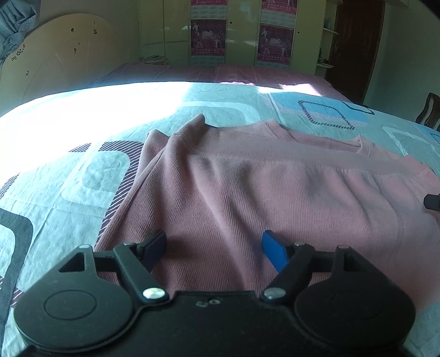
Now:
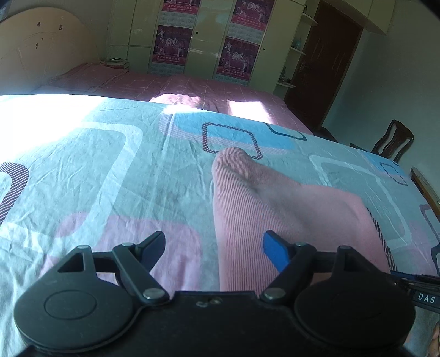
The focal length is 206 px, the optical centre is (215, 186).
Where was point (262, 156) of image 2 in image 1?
[353, 127]
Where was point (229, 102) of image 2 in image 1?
[281, 86]
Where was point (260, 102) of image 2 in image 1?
[308, 84]
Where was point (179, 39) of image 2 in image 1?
[214, 31]
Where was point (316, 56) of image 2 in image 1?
[348, 34]
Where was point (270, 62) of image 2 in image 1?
[307, 44]
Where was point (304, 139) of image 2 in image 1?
[373, 113]
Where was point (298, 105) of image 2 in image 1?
[338, 85]
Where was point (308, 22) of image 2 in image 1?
[333, 2]
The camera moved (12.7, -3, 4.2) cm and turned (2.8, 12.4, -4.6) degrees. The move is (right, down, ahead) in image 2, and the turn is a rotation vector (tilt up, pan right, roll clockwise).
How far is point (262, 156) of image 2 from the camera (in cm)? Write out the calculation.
Match in image 1: (353, 127)
Lens distortion: too large to triangulate
Depth by eye ≈ 35.1 cm
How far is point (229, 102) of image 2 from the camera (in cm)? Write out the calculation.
Match in image 1: (281, 86)
Lens distortion: too large to triangulate
Depth by eye ≈ 122.2 cm
